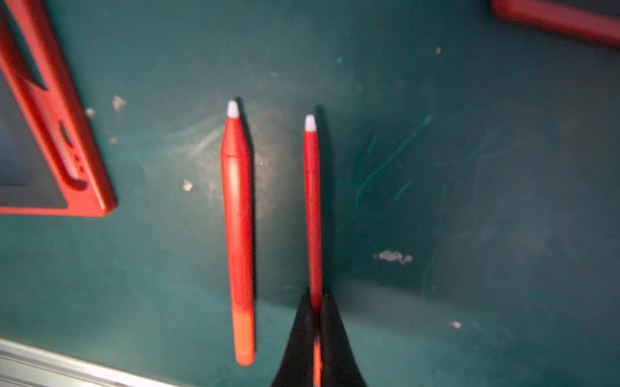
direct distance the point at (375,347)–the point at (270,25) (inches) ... 5
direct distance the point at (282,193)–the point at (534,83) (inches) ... 3
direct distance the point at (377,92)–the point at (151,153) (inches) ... 3
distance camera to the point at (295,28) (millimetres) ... 58
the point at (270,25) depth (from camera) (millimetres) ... 59
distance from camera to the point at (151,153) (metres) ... 0.08
